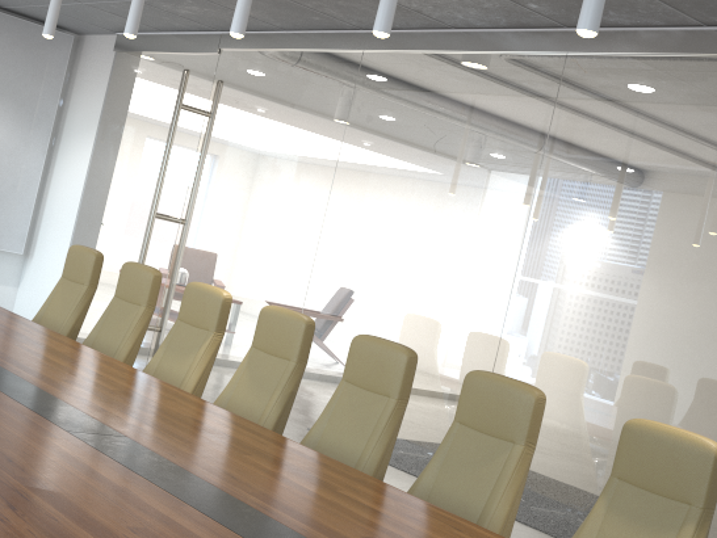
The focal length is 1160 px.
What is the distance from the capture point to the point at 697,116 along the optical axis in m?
6.74

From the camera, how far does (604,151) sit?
718 cm

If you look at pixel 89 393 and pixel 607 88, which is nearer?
pixel 89 393

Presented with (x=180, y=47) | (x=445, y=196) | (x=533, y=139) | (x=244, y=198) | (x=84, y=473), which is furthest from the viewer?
(x=180, y=47)

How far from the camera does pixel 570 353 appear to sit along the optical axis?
711cm

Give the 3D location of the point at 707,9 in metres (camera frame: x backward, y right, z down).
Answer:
(-6.41, 1.88, -1.40)

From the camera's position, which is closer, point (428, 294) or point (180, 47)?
point (428, 294)

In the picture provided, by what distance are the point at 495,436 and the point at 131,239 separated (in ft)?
21.9

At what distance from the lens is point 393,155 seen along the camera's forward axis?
856 cm

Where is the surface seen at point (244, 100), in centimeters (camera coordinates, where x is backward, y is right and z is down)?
(-1009, -99, -147)

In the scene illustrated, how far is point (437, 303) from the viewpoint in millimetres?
7987

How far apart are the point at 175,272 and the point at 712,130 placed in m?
5.30

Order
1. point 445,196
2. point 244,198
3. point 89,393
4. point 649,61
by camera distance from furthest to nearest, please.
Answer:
point 244,198
point 445,196
point 649,61
point 89,393

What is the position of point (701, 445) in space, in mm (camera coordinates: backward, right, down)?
(-4498, 1280, 659)

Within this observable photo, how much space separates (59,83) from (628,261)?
7642 millimetres

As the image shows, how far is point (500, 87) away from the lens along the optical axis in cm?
789

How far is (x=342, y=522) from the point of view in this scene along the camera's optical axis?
3.89 meters

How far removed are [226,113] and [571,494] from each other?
4906mm

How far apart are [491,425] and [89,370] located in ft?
6.78

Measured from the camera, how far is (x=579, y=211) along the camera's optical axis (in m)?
7.24

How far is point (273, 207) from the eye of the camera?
31.2ft

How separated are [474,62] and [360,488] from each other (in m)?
4.31

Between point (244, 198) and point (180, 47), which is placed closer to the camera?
point (244, 198)
